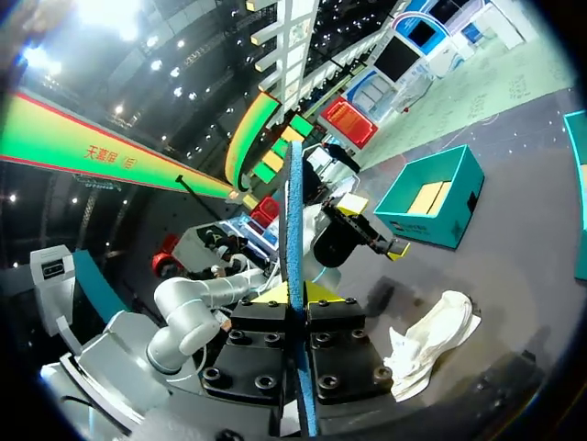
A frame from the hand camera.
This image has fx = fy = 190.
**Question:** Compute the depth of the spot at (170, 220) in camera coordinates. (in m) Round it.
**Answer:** It's roughly 6.43 meters from the lens.

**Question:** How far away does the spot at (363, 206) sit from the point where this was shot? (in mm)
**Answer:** 217 millimeters from the camera.

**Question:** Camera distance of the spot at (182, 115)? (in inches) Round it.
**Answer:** That's 191 inches.

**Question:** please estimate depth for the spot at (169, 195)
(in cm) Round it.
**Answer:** 663 centimeters from the camera.

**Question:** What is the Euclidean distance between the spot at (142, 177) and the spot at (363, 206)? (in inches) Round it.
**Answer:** 273 inches or so.

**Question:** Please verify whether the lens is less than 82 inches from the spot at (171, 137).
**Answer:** nope

